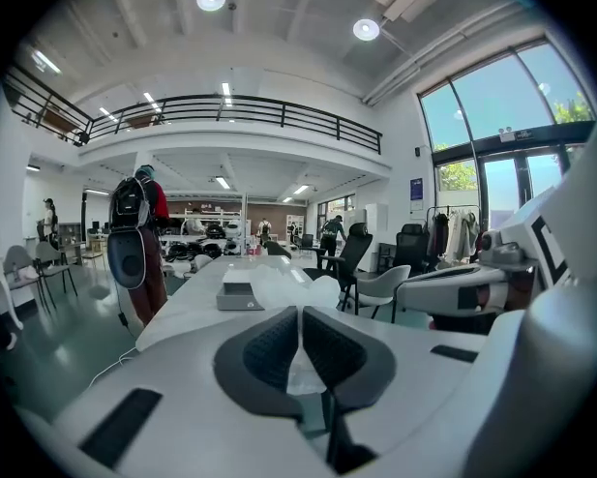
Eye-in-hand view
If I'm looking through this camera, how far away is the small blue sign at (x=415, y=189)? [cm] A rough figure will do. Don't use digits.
two hundred forty-nine centimetres
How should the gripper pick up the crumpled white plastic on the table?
Gently, with a light pinch.
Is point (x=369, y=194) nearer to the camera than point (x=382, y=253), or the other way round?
point (x=382, y=253)
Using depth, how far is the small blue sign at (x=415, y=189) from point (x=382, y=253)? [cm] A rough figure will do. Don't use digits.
one hundred sixty-eight centimetres
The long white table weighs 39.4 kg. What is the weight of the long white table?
The long white table weighs 39.4 kg.
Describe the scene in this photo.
This is a bright, high-ceilinged workspace with a railed upper level and tall windows on the right. A long white table stretches away from the camera, with chairs beside it and clothes hanging on a rack near the windows. A few people are standing around the room, including one wearing a black backpack.
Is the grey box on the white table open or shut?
The grey box is open at the top.
